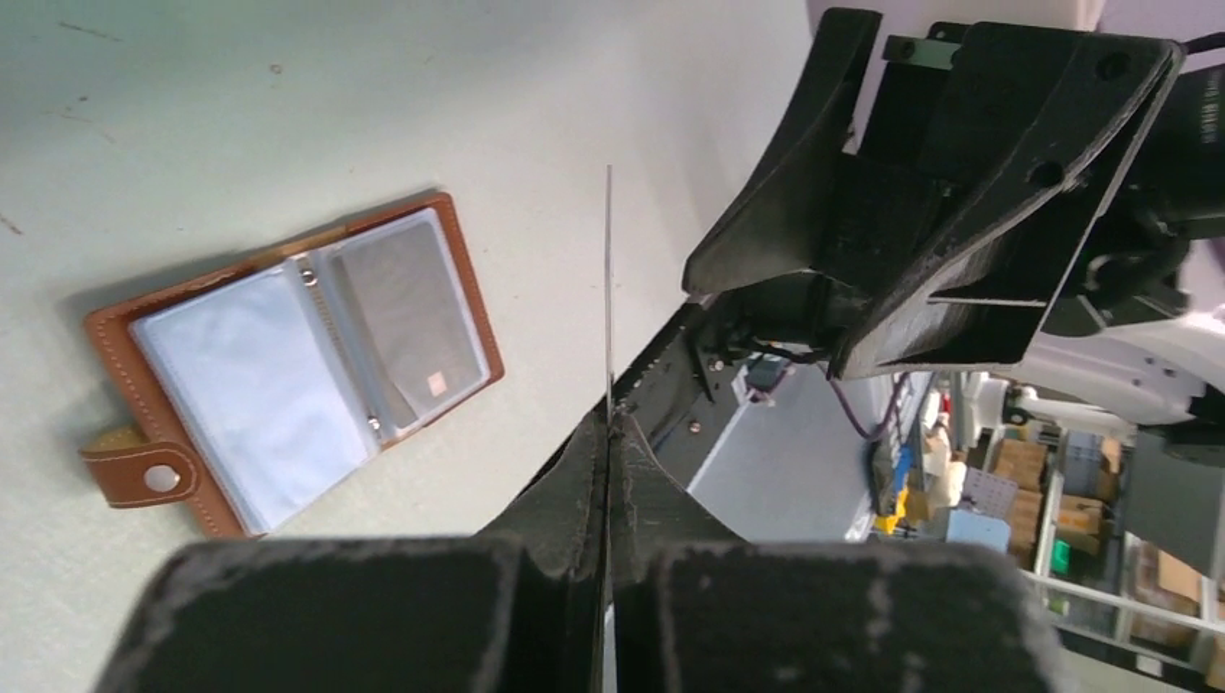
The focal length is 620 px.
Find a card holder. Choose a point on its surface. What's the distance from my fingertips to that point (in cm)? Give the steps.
Where the fingertips would meet: at (609, 423), depth ≈ 14.9 cm
Card holder: at (286, 361), depth ≈ 25.1 cm
Ahead = object depth - fingertip depth = 25.1 - 14.9 = 10.2 cm
Right of the fingertips ≈ -13.2 cm
Down from the fingertips ≈ -1.3 cm
Distance = √(ahead² + right² + down²) = √(10.2² + (-13.2)² + (-1.3)²) = 16.7 cm
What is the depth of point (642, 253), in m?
0.442
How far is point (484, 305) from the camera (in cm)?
33.3
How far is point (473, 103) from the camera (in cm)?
32.0
